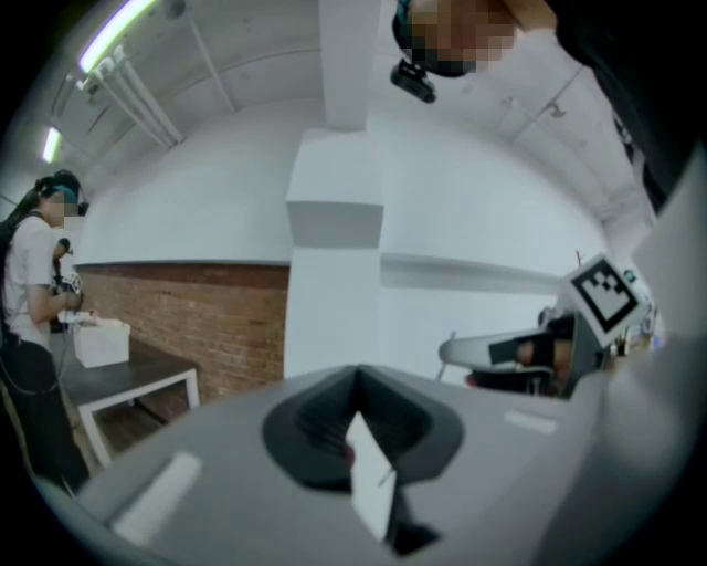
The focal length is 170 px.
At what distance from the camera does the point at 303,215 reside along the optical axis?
0.653 metres

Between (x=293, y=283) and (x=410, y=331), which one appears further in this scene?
(x=410, y=331)

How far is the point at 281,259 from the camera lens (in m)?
0.790

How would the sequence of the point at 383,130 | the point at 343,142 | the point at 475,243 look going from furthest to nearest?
the point at 383,130 > the point at 475,243 > the point at 343,142

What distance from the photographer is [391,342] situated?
878 millimetres

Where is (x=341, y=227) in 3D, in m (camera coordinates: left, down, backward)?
(0.059, -0.234, -0.695)

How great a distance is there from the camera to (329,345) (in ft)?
2.231

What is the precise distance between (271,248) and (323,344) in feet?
1.788

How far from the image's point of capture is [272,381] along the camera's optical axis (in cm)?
80.1

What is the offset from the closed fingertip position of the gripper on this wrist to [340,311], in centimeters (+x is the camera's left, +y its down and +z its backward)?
(7.2, 7.6, -59.8)

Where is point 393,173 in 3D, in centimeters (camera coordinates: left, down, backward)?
(-23.4, -66.4, -90.0)

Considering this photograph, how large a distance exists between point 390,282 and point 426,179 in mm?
701

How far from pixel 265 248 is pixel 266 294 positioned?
0.886 feet

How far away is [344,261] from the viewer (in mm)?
748

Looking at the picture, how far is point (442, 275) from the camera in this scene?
97.0 centimetres

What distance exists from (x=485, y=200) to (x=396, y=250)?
2.769 ft

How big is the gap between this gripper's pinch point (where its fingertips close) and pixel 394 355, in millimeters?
862

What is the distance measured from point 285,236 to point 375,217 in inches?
18.49

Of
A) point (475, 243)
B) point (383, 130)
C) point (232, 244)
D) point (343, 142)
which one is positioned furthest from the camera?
point (383, 130)

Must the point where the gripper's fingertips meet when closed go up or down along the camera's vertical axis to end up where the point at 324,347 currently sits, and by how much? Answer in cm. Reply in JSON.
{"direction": "down", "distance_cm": 23.2}

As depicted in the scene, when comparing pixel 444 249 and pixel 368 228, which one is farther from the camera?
pixel 444 249

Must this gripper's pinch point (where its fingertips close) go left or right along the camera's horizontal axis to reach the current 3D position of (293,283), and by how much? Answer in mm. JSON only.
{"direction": "left", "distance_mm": 288}

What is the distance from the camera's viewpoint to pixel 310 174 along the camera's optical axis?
0.645 metres

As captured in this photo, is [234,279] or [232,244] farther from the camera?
[234,279]

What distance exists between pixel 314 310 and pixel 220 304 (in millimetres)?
672

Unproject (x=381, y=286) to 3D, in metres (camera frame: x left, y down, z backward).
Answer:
(-0.148, 0.032, -0.933)

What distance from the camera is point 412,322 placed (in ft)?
2.971
